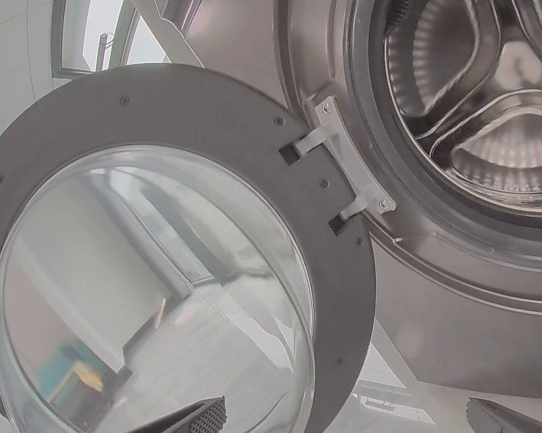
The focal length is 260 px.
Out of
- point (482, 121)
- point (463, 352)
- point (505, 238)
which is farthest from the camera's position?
point (482, 121)

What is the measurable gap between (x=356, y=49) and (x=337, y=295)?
23.5 centimetres

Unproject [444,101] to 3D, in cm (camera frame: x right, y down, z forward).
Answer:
(29.9, -23.0, 39.4)

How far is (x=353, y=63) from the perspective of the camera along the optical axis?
0.211m

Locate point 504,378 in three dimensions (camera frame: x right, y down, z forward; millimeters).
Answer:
(356, 243, 238)

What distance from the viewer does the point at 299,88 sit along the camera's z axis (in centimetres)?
26.7

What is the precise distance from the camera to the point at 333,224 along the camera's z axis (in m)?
0.257

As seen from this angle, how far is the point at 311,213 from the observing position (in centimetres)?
24.8

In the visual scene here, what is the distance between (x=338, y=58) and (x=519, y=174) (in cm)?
36.3

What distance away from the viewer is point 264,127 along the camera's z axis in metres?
0.240

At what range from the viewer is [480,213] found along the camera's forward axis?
0.756ft

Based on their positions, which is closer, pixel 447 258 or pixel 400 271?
pixel 447 258

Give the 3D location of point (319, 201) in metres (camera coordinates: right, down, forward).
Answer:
(0.046, -0.016, 0.250)

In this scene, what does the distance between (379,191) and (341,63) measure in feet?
0.443

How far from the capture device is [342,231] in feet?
0.836

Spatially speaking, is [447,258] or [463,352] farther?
[463,352]

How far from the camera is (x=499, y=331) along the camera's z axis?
21.6 centimetres

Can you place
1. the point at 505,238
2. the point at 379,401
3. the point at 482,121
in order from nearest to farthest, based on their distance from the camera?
the point at 505,238
the point at 482,121
the point at 379,401

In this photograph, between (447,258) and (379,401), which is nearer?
(447,258)

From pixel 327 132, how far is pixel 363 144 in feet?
0.129

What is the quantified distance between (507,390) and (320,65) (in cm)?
55.0

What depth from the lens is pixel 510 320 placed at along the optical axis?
0.199m

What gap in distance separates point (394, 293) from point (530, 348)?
0.681 feet
